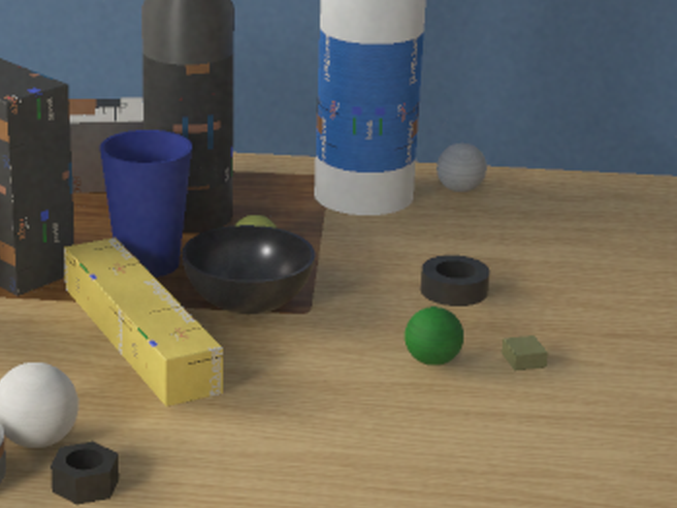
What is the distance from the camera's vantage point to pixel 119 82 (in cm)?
186.9

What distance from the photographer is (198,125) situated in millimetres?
1362

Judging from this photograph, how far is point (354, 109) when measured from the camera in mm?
1410

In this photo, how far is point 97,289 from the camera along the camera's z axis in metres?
1.228

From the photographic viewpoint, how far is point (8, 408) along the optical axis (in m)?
1.059

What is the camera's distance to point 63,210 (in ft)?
4.243

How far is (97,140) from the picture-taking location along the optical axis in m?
1.453

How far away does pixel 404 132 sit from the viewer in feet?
4.694

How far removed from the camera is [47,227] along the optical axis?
1287 millimetres
